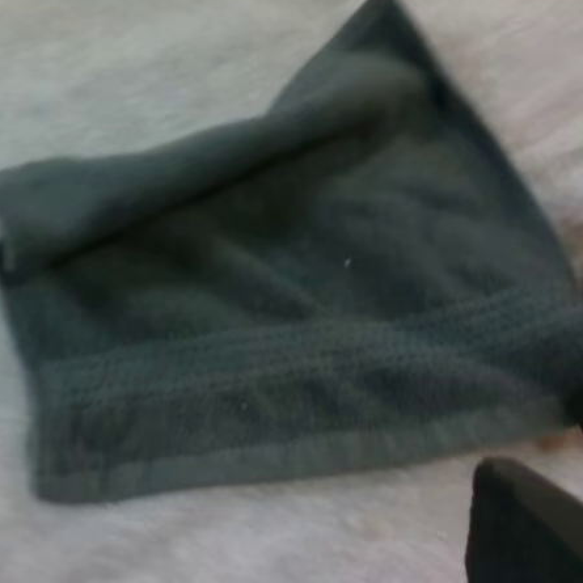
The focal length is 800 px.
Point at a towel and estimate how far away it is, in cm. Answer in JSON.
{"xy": [283, 336], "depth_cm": 35.8}
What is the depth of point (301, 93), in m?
0.415
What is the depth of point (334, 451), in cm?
34.1
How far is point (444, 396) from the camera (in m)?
0.357
